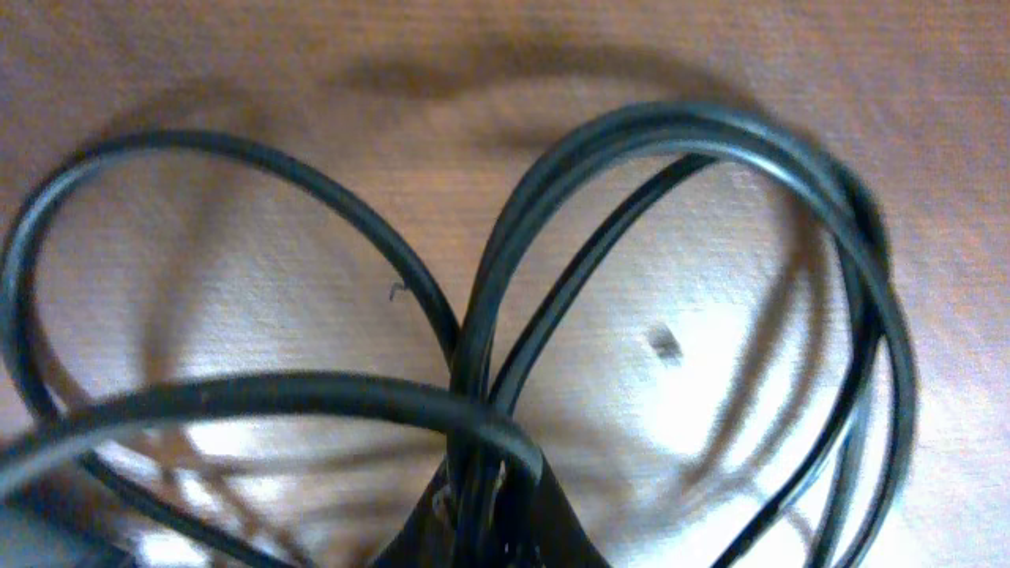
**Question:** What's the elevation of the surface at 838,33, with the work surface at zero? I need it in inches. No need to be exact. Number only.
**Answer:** 0

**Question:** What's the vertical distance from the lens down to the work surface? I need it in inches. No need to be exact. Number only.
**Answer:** 3

